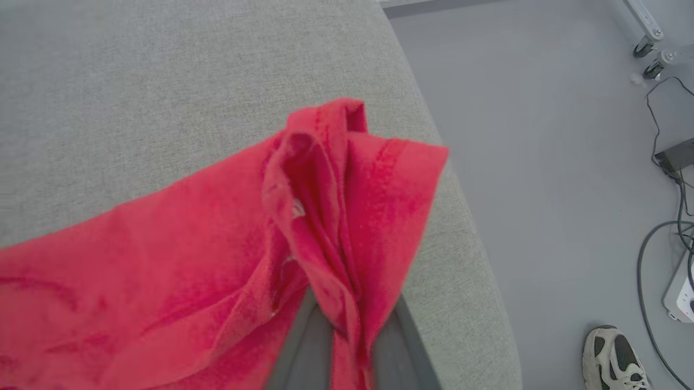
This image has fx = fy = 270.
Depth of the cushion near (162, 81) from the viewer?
The camera is 8.7 inches from the cushion near (162, 81).
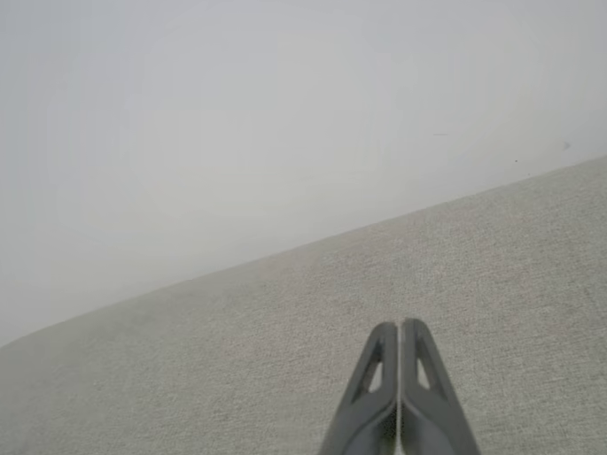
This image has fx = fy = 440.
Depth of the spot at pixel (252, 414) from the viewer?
The camera is 10.7 inches from the spot at pixel (252, 414).
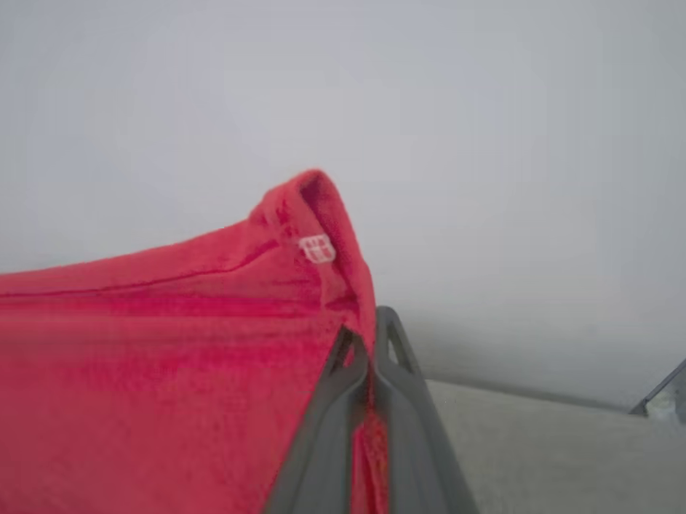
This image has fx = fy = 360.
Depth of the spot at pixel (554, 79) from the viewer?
The camera is 9.0 inches from the spot at pixel (554, 79).
